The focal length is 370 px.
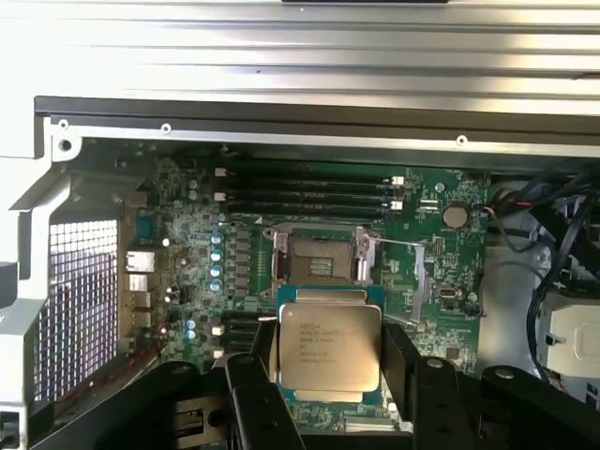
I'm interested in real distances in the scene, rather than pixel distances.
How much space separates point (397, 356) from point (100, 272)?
9.35 inches

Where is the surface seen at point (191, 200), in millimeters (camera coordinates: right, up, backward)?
(-96, 26, -331)

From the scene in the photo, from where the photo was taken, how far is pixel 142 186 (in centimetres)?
31.6

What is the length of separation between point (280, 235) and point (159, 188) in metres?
0.118

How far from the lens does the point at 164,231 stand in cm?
33.4

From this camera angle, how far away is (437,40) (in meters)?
0.164

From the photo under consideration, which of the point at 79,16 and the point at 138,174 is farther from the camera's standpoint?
the point at 138,174

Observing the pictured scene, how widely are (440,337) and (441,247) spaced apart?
0.267ft

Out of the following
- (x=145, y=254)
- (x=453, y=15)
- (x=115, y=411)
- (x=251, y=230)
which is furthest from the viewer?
(x=251, y=230)

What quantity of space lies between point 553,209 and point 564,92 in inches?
7.46

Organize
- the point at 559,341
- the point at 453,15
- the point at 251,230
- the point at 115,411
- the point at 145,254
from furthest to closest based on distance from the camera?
1. the point at 251,230
2. the point at 145,254
3. the point at 559,341
4. the point at 453,15
5. the point at 115,411

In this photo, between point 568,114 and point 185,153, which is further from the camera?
point 185,153

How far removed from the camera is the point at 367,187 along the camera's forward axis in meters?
0.321

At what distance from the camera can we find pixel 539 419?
0.082m

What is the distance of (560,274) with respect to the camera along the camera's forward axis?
30.0cm

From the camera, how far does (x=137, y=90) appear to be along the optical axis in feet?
0.568

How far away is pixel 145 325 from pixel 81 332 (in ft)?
0.260

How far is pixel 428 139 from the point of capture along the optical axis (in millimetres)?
171

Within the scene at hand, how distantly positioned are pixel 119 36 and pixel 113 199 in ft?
0.397

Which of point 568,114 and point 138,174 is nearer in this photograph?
point 568,114

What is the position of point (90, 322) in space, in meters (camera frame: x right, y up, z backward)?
(-0.149, -0.067, -0.261)

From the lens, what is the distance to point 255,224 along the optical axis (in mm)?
329

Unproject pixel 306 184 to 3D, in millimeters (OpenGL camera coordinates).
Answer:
(6, 40, -324)
